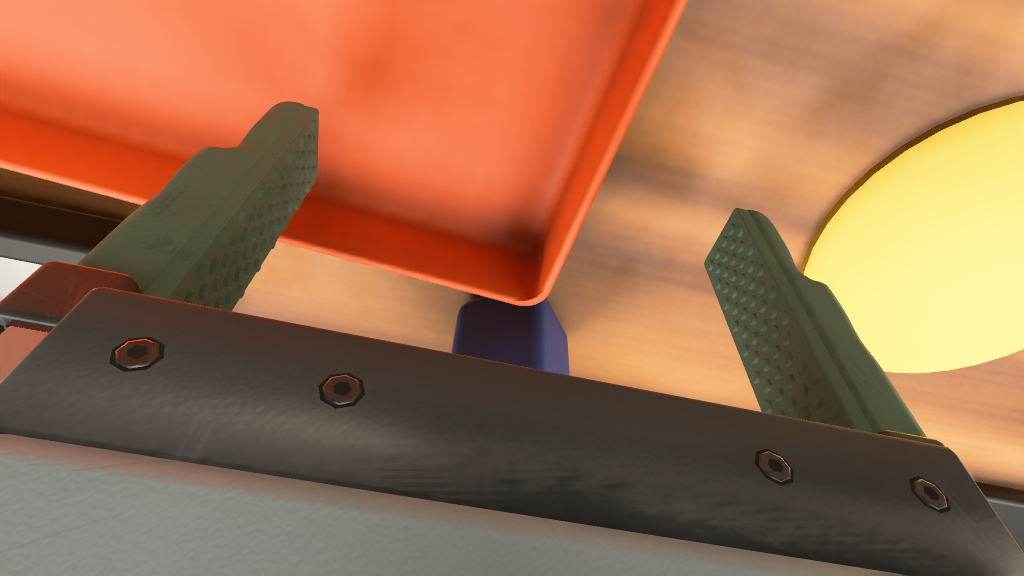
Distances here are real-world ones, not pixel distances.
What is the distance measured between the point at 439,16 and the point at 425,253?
6.5 cm

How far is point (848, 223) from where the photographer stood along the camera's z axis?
17.5 centimetres

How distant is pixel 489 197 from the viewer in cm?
17.5

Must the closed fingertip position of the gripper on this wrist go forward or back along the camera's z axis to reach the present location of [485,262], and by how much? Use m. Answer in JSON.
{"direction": "forward", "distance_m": 0.025}

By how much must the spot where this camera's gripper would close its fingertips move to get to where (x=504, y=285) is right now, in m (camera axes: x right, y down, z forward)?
(-0.006, 0.025, 0.019)

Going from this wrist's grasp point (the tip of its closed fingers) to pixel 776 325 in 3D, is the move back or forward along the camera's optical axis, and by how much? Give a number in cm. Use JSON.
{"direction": "back", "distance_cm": 2.9}

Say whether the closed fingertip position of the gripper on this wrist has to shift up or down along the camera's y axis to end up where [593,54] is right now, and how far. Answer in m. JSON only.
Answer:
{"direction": "up", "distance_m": 0.036}

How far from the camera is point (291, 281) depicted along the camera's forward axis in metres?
0.20

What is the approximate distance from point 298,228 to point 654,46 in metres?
0.11

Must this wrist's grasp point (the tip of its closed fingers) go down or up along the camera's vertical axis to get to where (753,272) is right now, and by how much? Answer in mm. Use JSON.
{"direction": "down", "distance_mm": 22}

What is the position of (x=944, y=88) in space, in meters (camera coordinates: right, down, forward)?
(0.119, -0.055, 0.153)

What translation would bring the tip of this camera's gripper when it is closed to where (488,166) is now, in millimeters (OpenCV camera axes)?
(-11, -11, 18)

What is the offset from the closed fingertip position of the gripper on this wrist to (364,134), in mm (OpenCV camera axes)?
(-47, -19, 13)

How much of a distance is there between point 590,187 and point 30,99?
6.37 inches

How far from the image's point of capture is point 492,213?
0.586 feet

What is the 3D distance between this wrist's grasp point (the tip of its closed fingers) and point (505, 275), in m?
0.03

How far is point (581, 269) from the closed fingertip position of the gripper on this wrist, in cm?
5.4

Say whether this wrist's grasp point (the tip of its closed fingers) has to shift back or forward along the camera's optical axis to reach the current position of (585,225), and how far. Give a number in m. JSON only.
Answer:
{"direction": "forward", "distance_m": 0.035}

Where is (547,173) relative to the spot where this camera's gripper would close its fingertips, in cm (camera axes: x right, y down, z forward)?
(0.7, -0.9, 1.9)

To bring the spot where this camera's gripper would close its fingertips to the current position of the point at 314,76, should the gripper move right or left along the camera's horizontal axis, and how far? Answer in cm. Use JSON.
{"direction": "left", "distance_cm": 5.8}
